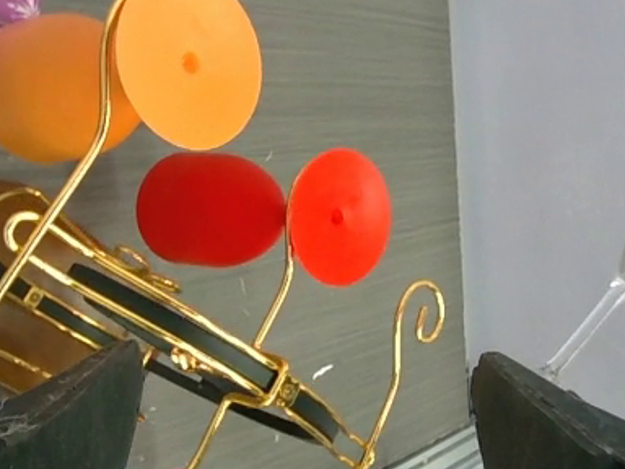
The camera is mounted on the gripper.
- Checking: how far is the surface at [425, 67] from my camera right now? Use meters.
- 0.841 m.
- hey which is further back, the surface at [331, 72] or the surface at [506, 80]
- The surface at [506, 80].
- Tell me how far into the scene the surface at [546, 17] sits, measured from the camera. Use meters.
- 0.837 m.
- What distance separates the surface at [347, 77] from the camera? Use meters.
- 0.746 m.
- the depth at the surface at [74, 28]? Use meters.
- 0.337 m.
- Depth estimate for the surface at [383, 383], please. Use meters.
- 0.791 m.
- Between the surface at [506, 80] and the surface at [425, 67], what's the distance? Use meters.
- 0.127 m.
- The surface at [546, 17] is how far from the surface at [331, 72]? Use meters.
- 0.316 m.
